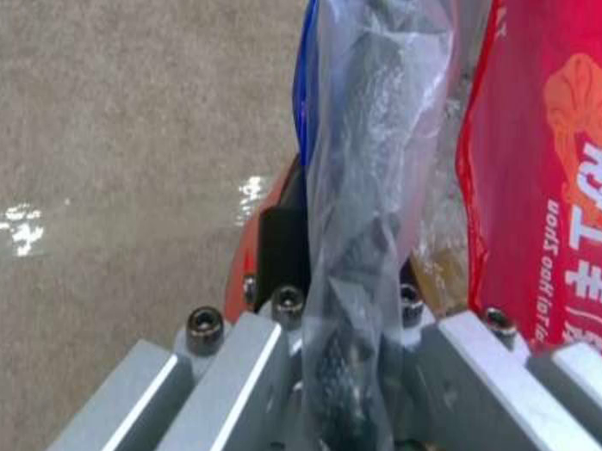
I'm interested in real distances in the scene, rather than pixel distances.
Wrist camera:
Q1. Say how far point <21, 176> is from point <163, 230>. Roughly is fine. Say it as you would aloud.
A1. one hundred forty-three millimetres

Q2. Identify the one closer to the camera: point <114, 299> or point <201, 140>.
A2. point <114, 299>

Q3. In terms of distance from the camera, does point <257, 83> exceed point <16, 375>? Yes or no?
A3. yes

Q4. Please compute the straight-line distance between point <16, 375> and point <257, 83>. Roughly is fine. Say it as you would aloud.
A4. three hundred thirty-six millimetres

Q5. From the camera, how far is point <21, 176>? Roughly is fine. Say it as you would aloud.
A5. three hundred ninety-seven millimetres

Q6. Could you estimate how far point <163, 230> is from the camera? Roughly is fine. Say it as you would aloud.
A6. four hundred nineteen millimetres

